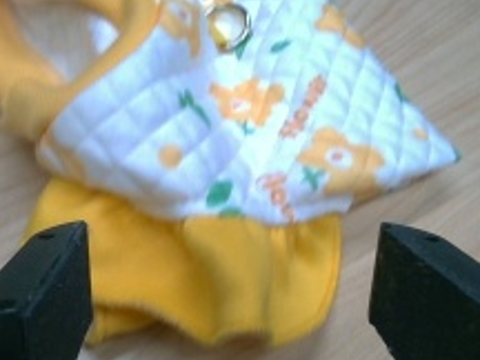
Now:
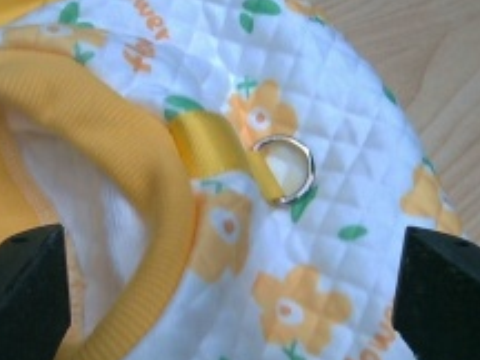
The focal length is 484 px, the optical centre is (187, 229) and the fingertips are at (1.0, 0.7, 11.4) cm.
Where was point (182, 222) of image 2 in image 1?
[148, 15]
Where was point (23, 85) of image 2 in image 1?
out of view
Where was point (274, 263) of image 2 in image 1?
[226, 81]
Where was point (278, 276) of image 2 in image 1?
[230, 87]
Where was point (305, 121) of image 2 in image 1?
out of view
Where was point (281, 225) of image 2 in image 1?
[229, 62]
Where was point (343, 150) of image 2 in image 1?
[269, 3]
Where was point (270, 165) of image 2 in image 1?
[217, 26]
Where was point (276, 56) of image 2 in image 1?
out of view
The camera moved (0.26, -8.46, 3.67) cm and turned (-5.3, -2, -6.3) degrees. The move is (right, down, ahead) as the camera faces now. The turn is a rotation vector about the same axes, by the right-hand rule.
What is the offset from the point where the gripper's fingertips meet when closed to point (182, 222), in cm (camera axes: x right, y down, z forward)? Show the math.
Same point in image 1: (148, 15)
Lens distortion: small
Corrected for the turn = (148, 15) rotated by (5.3, 2, 6.3) degrees = (191, -43)
Disparity in y = -43 - 222 = -265 px
Pixels from centre = -43 - 229 = -272 px
Depth = (focal length × move down - pixels from centre × move ahead) / disparity = (484 × (-8.46) - (-272) × 3.67) / (-265) = (-4094.64 - (-998.24)) / (-265) = -3096.4 / (-265) = 11.7 cm
Right of the camera = (x - centre x) × depth / focal length = (182 - 187) × 11.7 / 484 = -0.1 cm
Down from the camera = (y - centre y) × depth / focal length = (222 - 229) × 11.7 / 484 = -0.2 cm
From the fingertips = (right, down, depth) - fingertips = (-0.1, -0.2, 11.7) - (1.0, 0.7, 11.4) = (-1.1, -0.9, 0.3) cm
Between the fingers? maybe
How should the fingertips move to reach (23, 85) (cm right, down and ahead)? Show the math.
Same point in image 1: out of view, so can't triangulate
Estimated depth ≈ 12.9 cm
Right of the camera = (x - centre x) × depth / focal length = (23 - 187) × 12.9 / 484 = -4.4 cm
Down from the camera = (y - centre y) × depth / focal length = (85 - 229) × 12.9 / 484 = -3.8 cm
From the fingertips = (right, down, depth) - fingertips = (-4.4, -3.8, 12.9) - (1.0, 0.7, 11.4) = (-5.4, -4.5, 1.5) cm
Between the fingers? no
